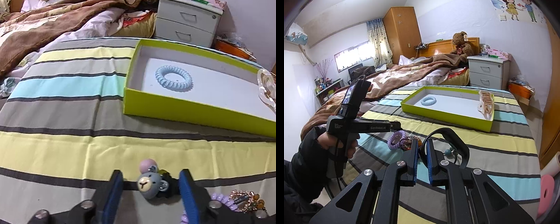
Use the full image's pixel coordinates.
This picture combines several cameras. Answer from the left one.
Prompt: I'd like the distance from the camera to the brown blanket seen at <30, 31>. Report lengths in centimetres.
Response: 50.1

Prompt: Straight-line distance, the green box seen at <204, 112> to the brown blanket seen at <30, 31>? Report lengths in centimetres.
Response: 72.0

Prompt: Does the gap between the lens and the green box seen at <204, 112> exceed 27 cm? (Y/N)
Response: N

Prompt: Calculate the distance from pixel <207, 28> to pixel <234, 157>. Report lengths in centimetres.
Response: 94.1

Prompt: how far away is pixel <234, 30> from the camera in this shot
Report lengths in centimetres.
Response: 107.1

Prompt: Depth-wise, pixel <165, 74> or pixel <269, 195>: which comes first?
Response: pixel <269, 195>

